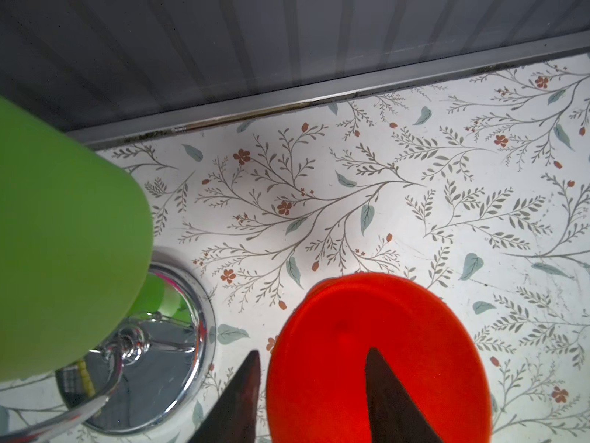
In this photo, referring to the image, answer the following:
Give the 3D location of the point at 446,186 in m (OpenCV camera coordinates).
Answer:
(0.170, -0.036, 0.267)

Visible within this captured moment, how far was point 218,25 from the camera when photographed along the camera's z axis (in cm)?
24.2

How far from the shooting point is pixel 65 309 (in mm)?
76

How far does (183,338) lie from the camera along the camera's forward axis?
0.242 metres

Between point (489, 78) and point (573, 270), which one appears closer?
point (573, 270)

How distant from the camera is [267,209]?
0.915 feet

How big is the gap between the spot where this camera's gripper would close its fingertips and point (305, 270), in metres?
0.169

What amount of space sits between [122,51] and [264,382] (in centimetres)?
33.3

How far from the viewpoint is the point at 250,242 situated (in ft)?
0.897

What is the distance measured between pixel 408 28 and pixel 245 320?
1.142 feet

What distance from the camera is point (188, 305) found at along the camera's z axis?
24.9 centimetres

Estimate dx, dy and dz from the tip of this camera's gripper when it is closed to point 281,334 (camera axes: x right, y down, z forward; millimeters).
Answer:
(-11, -10, 4)

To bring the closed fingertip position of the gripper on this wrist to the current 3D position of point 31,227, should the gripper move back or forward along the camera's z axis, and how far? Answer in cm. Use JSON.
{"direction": "back", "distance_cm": 3.1}

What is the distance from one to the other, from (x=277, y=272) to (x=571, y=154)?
355mm

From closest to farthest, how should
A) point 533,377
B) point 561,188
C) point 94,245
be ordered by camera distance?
1. point 94,245
2. point 533,377
3. point 561,188

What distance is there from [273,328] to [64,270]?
0.684 feet

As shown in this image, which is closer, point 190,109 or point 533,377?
point 533,377

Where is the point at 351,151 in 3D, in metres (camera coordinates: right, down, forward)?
(0.066, -0.075, 0.283)

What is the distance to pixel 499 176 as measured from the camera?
0.865 ft

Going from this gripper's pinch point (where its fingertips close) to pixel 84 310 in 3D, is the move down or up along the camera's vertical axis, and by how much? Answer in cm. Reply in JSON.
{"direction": "up", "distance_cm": 2.5}

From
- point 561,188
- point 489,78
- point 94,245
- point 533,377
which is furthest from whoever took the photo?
point 489,78

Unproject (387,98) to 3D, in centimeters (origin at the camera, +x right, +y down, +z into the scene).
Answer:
(11.2, -13.8, 29.0)

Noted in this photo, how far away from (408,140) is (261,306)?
24.0cm

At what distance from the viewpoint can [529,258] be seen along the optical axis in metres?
0.245

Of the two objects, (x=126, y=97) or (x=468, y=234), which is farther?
(x=126, y=97)

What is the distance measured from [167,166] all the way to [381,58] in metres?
0.290

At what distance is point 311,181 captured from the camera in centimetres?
28.1
